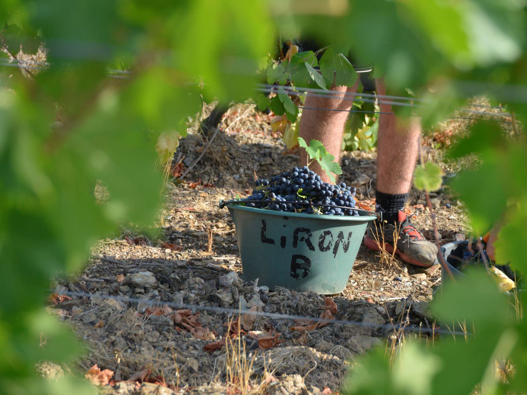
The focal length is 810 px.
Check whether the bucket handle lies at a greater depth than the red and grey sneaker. No.
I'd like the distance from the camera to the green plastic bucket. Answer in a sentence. The depth is 1.93 m.
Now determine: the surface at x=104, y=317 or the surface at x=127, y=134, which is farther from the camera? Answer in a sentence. The farther one is the surface at x=104, y=317.
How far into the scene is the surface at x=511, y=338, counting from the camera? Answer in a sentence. The surface at x=511, y=338 sits about 0.84 m away.
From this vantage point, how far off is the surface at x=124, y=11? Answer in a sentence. It's roughly 0.79 m from the lens.
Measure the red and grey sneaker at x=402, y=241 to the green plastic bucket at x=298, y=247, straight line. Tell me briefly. Roughly 0.48 m.
